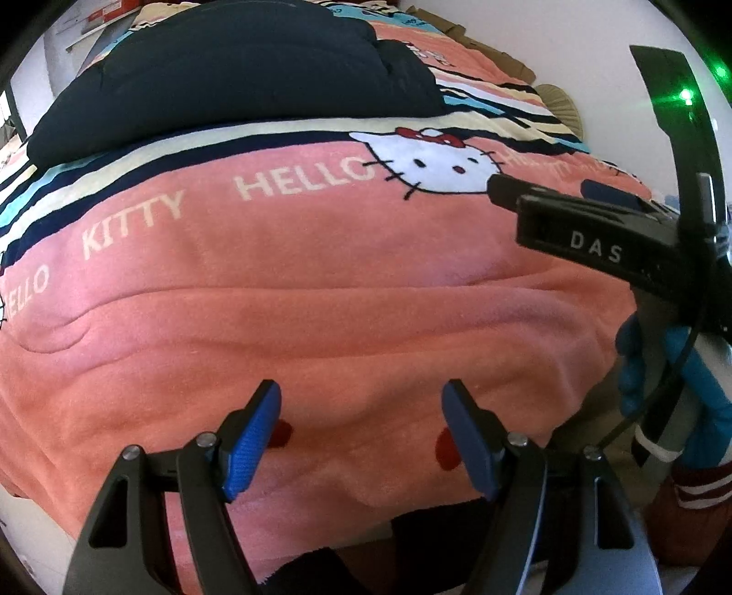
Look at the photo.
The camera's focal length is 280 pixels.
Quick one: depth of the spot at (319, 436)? roughly 12.9 centimeters
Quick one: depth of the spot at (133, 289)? roughly 13.5 centimeters
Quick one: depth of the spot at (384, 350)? roughly 15.3 centimeters
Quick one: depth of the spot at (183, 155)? roughly 18.5 centimeters
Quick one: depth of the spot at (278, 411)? roughly 10.7 centimeters
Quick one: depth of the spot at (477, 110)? roughly 34.2 centimeters
